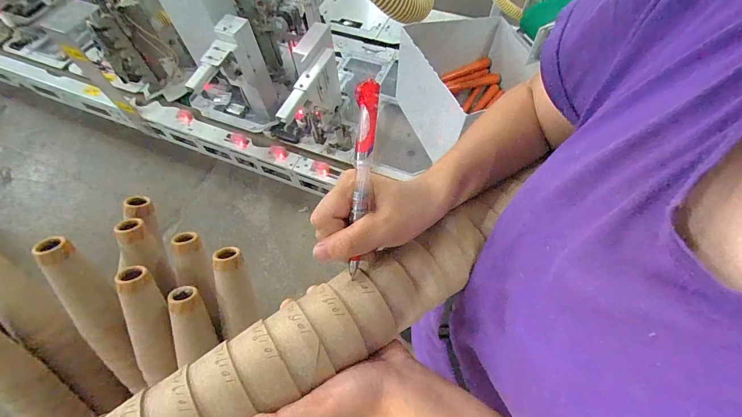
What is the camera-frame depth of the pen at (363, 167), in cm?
26.1
